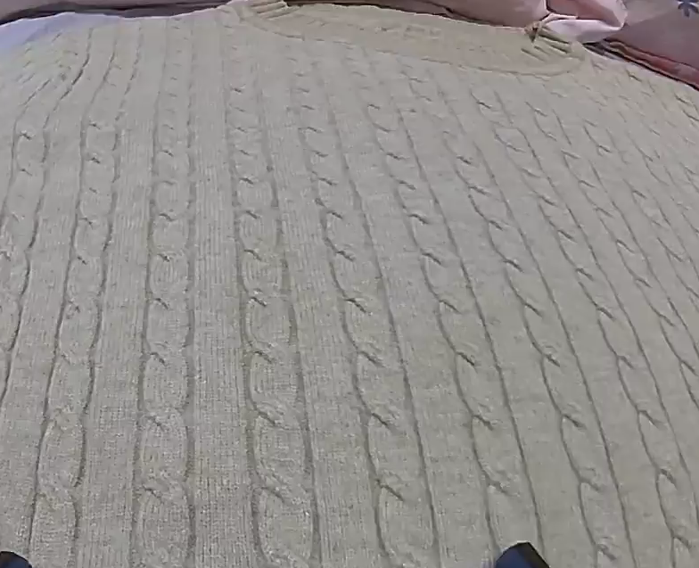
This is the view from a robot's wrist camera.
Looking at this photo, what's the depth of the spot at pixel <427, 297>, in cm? Somewhere near 15.6 centimeters.
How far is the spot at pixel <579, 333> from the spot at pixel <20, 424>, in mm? 152 millimeters
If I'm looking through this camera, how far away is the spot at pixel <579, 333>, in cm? Maybe 15.5 centimeters.
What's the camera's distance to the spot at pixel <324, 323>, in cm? 14.2 centimeters.
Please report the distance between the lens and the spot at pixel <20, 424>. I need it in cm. Around 10.6 centimeters.
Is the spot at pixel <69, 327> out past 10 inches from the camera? No
